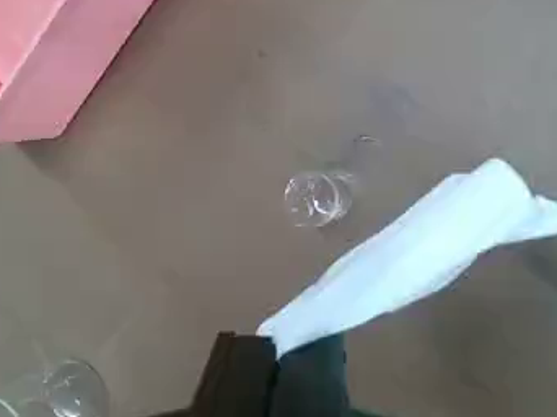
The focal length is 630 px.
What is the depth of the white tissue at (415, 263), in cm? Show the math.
Physical size ≈ 2.1 cm
Opposite edges: (397, 220), (428, 293)
Apparent size = √((428 − 397)² + (293 − 220)²) = 79 px
Depth = focal length × physical size / apparent size = 630 × 2.1 / 79 = 16.7 cm
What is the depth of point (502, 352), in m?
0.439
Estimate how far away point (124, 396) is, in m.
0.543
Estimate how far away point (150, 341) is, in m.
0.534
